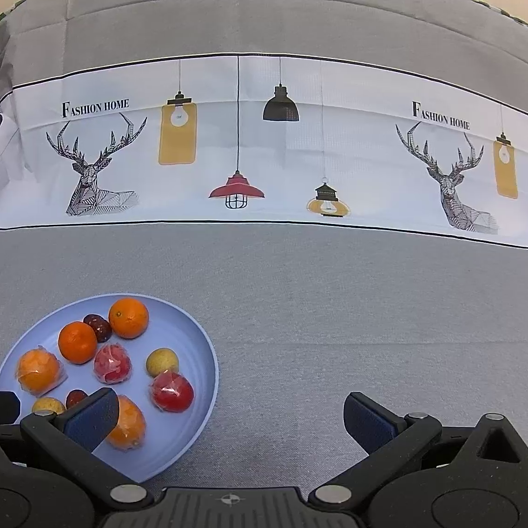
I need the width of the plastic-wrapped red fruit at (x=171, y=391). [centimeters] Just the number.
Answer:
3.4
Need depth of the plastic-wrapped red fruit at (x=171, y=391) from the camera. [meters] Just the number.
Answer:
0.257
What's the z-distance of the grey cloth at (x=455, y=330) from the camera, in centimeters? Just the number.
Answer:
32.1
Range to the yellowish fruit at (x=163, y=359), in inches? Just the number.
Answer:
11.1
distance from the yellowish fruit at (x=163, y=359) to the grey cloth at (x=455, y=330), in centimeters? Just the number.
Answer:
30.2
